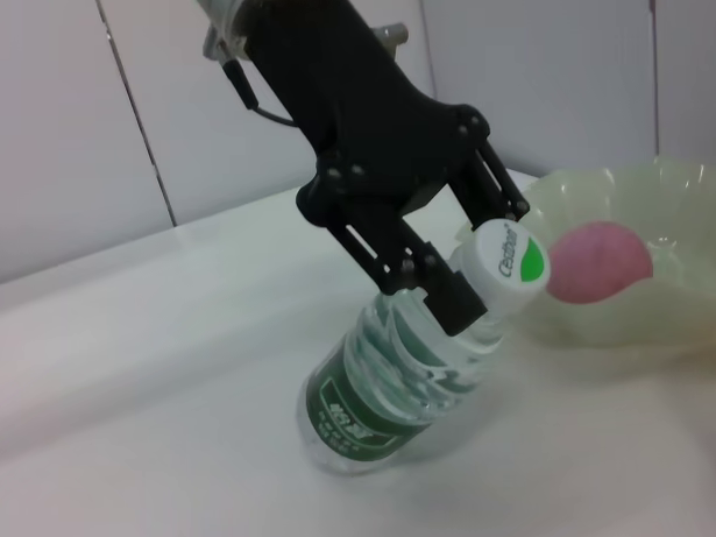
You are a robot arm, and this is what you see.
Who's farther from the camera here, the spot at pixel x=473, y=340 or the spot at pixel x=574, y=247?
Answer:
the spot at pixel x=574, y=247
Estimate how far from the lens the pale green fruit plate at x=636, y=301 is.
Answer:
0.385 m
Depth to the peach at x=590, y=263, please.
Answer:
0.429 m
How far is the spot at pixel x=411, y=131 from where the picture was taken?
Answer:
0.282 m
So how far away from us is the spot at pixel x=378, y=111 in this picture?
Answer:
0.281 m
